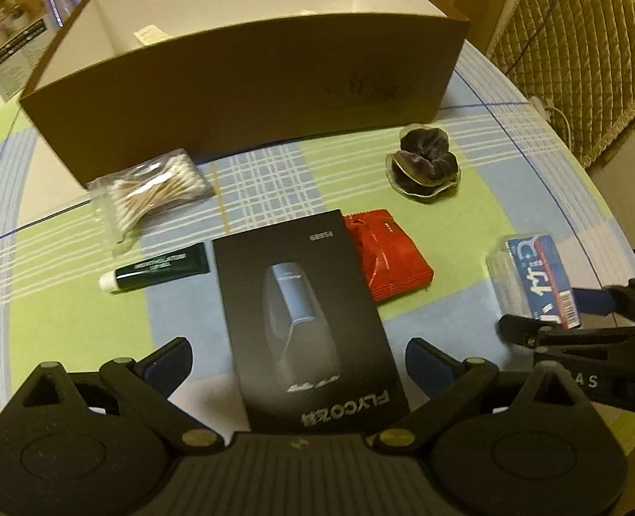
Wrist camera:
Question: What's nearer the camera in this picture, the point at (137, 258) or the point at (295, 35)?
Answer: the point at (295, 35)

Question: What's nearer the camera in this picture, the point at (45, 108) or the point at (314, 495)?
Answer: the point at (314, 495)

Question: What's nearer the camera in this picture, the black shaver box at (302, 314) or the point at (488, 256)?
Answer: the black shaver box at (302, 314)

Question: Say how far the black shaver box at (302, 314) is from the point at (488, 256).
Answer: 154 mm

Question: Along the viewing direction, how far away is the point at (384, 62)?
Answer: 218 mm

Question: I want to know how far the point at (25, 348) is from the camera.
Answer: 187 mm

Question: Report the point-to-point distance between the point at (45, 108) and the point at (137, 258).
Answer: 136 mm

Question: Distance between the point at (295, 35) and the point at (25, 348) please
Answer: 308 mm

